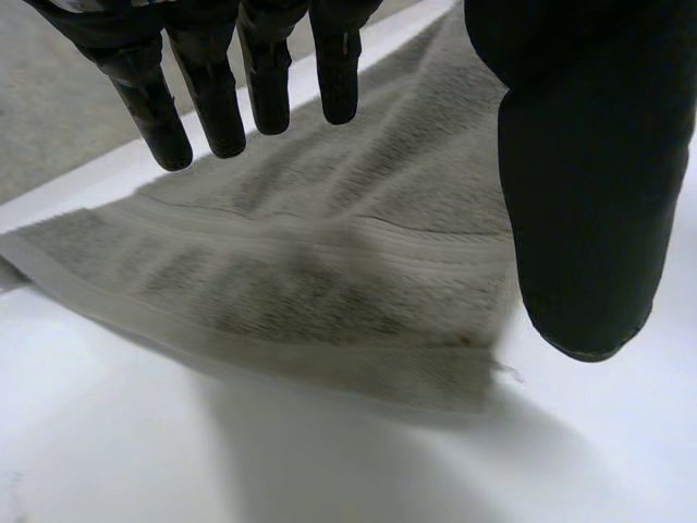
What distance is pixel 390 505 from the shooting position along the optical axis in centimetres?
17.1

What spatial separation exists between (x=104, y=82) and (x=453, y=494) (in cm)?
69.4

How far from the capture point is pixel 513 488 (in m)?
0.165

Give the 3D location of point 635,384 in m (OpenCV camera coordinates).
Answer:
(0.125, 0.052, 0.185)

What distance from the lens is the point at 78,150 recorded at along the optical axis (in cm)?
62.4

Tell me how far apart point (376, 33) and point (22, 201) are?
2.050ft

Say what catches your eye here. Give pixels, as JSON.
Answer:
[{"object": "towel", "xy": [327, 262]}]

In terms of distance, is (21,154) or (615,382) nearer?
(615,382)

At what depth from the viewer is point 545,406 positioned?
186mm

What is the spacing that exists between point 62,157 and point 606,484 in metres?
0.726

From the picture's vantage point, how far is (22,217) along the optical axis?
0.506m

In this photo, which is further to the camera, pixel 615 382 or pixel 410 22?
pixel 410 22

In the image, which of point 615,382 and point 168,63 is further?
point 168,63

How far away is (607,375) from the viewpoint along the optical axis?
0.624ft

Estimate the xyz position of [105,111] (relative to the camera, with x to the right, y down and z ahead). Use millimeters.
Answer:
(-361, -227, 626)

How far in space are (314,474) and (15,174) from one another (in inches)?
25.36

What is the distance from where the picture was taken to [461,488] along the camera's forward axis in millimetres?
169

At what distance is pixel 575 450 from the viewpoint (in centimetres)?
17.1
